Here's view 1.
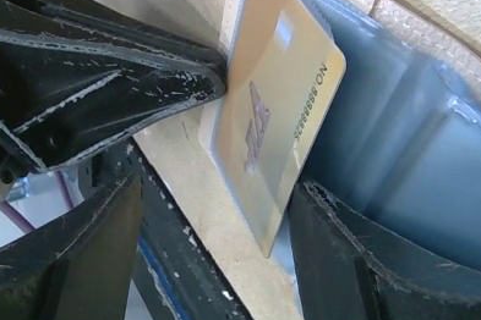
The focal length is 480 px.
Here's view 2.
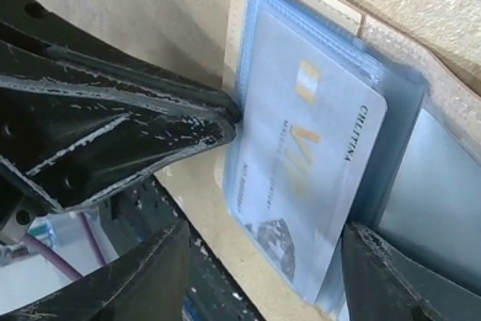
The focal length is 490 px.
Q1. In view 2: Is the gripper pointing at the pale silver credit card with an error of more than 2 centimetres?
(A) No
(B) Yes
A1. B

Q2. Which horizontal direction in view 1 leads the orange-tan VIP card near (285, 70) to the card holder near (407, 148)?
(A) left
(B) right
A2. B

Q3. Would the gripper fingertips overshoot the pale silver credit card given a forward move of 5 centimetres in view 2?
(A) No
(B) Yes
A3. B

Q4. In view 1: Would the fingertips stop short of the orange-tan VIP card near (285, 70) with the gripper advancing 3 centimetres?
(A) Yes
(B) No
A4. B

